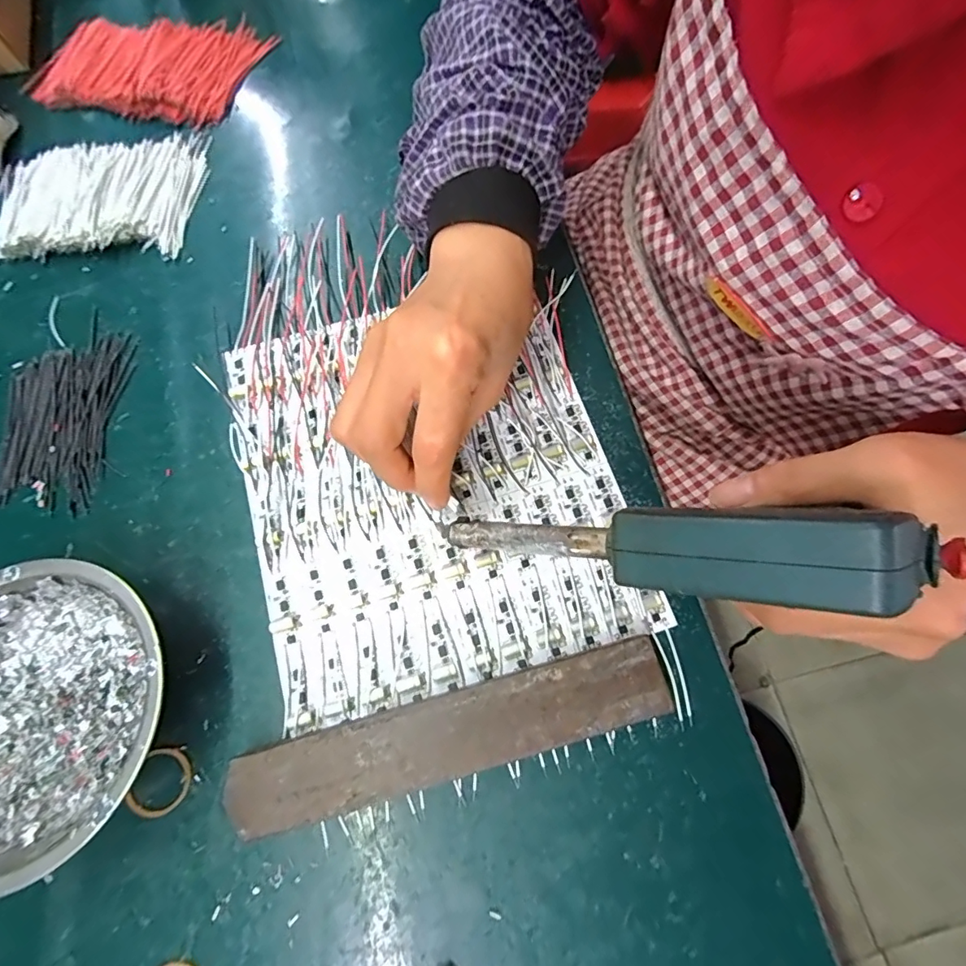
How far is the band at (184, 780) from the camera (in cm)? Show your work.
Edges: (183, 748), (143, 819)
True size: about 3.8 cm
Size in the image = sqrt((183 - 143)^2 + (819 - 748)^2) = 81 px
Focal length: about 490 px
Distance = focal length * true size / size in the image = 490 * 3.8 / 81 = 23.0 cm
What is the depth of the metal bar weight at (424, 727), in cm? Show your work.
Edges: (226, 802), (666, 673)
True size: about 21.2 cm
Size in the image = sqrt((666 - 226)^2 + (802 - 673)^2) = 459 px
Distance = focal length * true size / size in the image = 490 * 21.2 / 459 = 22.6 cm
